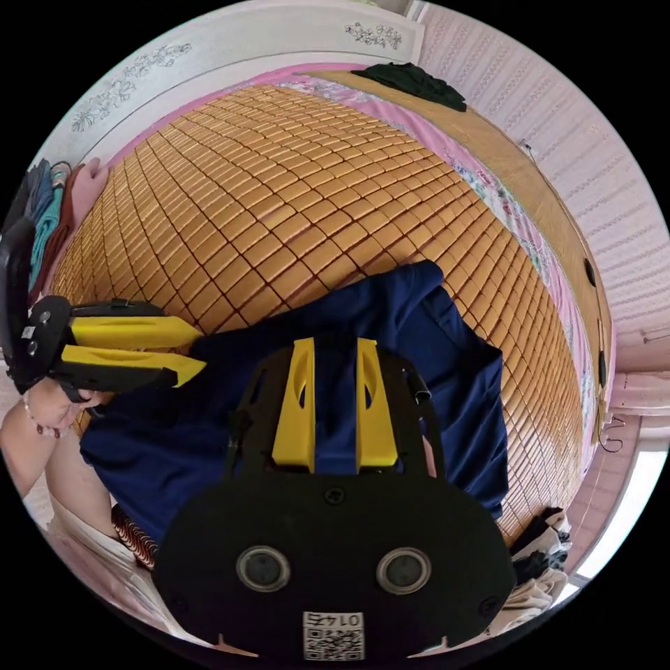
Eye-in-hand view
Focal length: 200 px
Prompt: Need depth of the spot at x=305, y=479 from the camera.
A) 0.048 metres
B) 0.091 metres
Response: A

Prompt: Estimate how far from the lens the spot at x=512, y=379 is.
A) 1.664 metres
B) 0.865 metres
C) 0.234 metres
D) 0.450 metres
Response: C

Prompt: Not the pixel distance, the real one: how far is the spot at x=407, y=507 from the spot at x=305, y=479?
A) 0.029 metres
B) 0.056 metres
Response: A

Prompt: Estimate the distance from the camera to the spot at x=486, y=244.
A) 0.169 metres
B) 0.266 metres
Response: B

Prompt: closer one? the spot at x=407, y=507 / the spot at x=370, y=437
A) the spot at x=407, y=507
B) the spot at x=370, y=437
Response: A

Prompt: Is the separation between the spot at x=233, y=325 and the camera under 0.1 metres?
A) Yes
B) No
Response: B

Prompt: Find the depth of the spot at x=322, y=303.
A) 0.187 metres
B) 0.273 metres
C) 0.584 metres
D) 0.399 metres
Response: A

